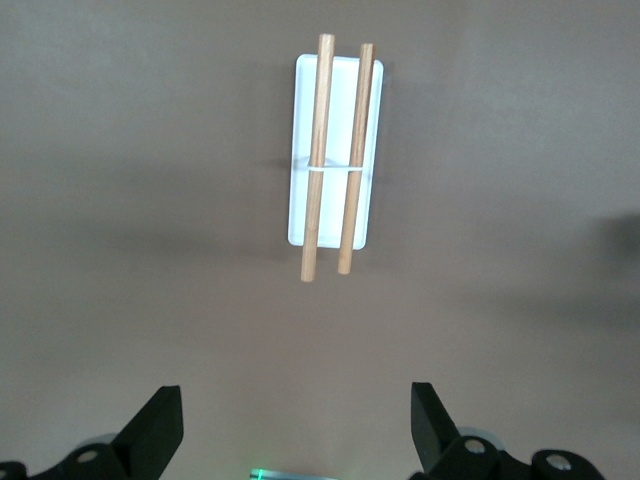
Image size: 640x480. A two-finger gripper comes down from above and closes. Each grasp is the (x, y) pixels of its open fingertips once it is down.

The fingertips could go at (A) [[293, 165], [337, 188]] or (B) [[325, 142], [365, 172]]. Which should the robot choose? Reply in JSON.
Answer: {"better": "A", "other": "finger_hits_object"}

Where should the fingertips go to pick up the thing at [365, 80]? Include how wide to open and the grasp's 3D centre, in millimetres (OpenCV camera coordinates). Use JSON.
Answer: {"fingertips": [[335, 179], [339, 155]], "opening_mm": 25, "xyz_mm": [15, -80, 406]}

